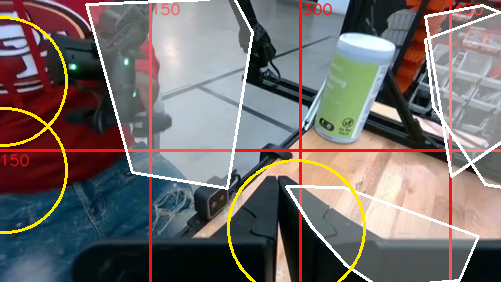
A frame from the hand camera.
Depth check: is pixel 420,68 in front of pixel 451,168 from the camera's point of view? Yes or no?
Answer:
No.
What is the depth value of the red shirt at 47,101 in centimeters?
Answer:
In camera coordinates, the red shirt at 47,101 has a depth of 48.2 centimeters.
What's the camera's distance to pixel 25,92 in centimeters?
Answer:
In this image, the depth of pixel 25,92 is roughly 45.7 centimeters.
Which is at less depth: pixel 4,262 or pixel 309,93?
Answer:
Comparing how far pixel 4,262 and pixel 309,93 are from the camera, the nearer is pixel 4,262.
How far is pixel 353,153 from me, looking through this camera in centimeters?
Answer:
The image puts pixel 353,153 at a depth of 53.7 centimeters.
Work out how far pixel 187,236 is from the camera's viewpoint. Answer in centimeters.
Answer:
In this image, the depth of pixel 187,236 is roughly 34.8 centimeters.
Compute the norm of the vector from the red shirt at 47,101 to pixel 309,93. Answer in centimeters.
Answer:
Going straight from the red shirt at 47,101 to pixel 309,93 covers 60.3 centimeters.
